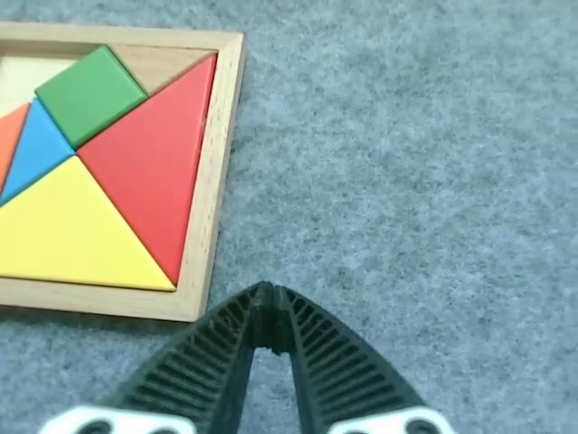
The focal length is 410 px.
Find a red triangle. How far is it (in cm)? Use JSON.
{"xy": [143, 158], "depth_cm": 15.6}
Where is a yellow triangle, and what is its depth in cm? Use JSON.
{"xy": [65, 232], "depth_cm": 14.8}
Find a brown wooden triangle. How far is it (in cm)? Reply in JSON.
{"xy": [155, 67], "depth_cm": 16.8}
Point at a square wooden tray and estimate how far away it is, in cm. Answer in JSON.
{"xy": [47, 45], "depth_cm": 17.5}
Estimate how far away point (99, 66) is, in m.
0.168
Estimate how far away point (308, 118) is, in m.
0.169
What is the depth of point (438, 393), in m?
0.138
